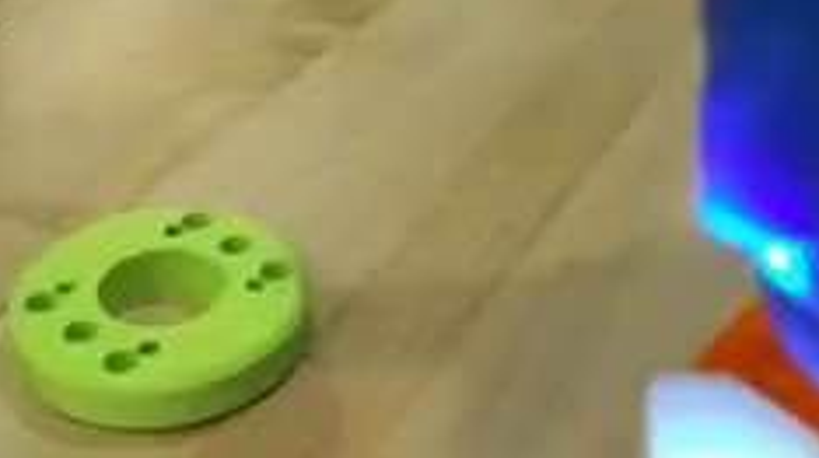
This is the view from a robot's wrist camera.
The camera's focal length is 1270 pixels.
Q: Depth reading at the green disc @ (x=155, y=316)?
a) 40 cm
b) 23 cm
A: a
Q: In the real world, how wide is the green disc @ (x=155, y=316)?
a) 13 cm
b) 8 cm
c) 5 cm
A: b
